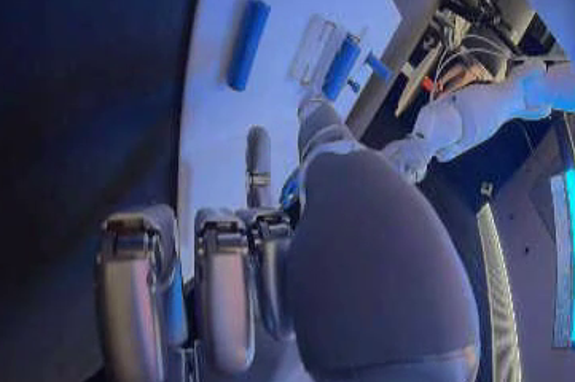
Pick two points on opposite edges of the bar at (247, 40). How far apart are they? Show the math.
True size ≈ 4.9 cm
Endpoints: (233, 87), (259, 2)
Apparent size = sqrt((259 - 233)^2 + (87 - 2)^2) = 89 px
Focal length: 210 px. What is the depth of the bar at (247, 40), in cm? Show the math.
Depth = focal length * true size / apparent size = 210 * 4.9 / 89 = 11.6 cm
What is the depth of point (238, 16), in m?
0.119
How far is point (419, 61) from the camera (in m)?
1.439
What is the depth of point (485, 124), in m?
0.395
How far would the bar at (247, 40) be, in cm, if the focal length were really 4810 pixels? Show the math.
Depth = focal length * true size / apparent size = 4810 * 4.9 / 89 = 264.8 cm
